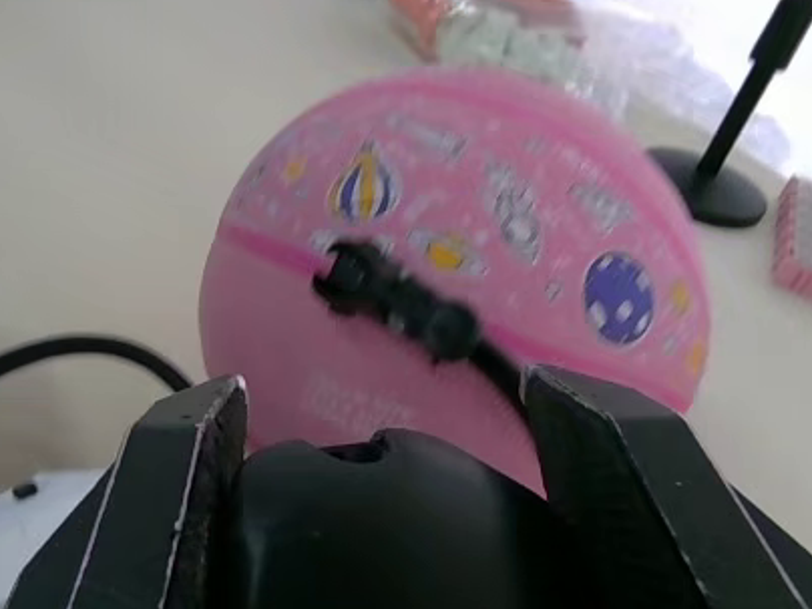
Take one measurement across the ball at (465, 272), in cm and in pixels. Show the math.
Actual size ≈ 15.4 cm
Opposite edges: (218, 232), (708, 312)
Size in the image = √((708 − 218)² + (312 − 232)²) = 496 px
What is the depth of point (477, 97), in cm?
23.3
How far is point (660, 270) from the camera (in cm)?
22.3
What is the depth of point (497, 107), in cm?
23.0
